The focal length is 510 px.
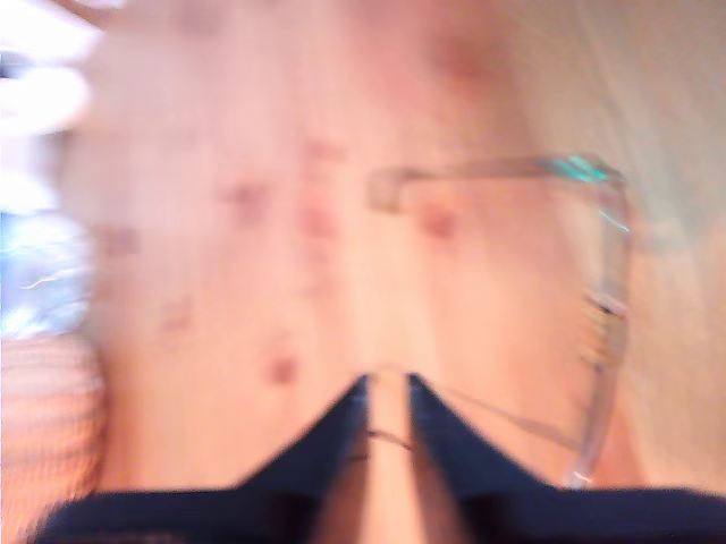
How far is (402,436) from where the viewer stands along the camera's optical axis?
283 millimetres

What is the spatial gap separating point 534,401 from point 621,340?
4.8cm

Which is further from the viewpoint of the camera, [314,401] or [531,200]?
[314,401]

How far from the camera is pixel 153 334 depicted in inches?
18.95

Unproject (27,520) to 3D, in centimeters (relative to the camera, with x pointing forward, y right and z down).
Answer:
(45.5, -30.5, 21.6)

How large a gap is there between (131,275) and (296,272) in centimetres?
25.6

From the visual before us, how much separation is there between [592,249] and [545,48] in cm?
10.0

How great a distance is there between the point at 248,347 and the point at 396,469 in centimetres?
15.4

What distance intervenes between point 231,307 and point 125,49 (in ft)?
1.21

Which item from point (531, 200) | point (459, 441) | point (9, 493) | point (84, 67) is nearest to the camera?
point (459, 441)

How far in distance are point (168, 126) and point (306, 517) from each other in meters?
0.49

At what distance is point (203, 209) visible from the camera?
440 mm

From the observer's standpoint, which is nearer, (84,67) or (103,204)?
(103,204)

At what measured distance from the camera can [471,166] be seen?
10.52 inches

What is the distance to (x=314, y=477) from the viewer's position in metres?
0.08

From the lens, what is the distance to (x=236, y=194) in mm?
408

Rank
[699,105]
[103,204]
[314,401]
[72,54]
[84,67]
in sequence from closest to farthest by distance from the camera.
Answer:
[699,105]
[314,401]
[103,204]
[84,67]
[72,54]

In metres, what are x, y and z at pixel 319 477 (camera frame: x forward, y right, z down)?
(0.083, -0.008, 0.032)

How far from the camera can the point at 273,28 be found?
39.2 cm

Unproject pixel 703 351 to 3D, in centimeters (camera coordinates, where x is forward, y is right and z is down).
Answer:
(19.4, 12.5, 2.8)

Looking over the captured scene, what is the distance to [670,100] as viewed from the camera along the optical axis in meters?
0.21

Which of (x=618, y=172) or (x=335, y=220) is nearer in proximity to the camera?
(x=618, y=172)

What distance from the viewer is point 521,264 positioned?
24.5cm
